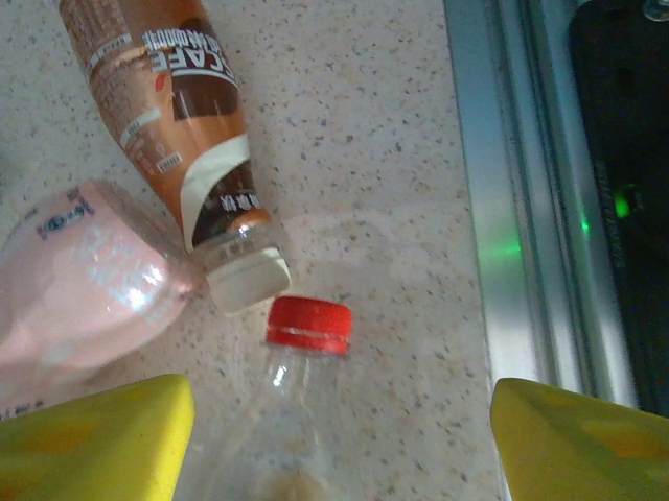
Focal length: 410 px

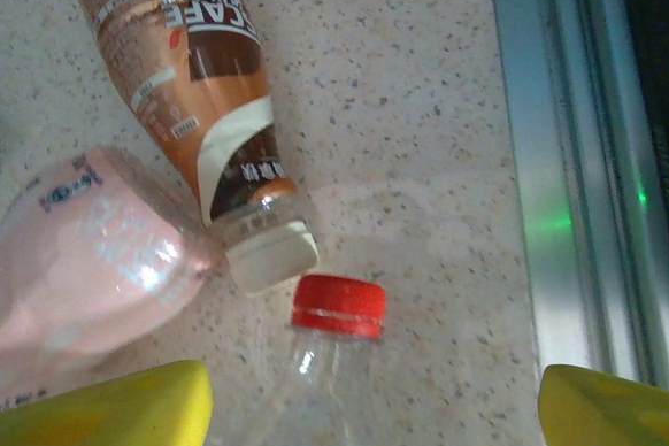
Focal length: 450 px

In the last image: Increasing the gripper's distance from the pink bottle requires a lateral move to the right.
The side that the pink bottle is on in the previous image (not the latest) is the left.
